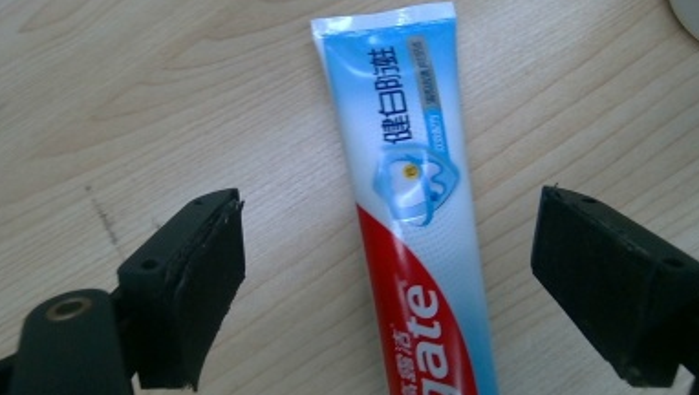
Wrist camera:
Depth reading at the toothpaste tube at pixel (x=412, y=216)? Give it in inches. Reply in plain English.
The photo places the toothpaste tube at pixel (x=412, y=216) at a depth of 5.4 inches.
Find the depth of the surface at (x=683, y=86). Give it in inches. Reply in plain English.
The surface at (x=683, y=86) sits 6.2 inches from the camera.
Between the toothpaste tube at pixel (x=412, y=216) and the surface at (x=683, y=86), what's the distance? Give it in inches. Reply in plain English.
The vector from the toothpaste tube at pixel (x=412, y=216) to the surface at (x=683, y=86) has a length of 4.9 inches.
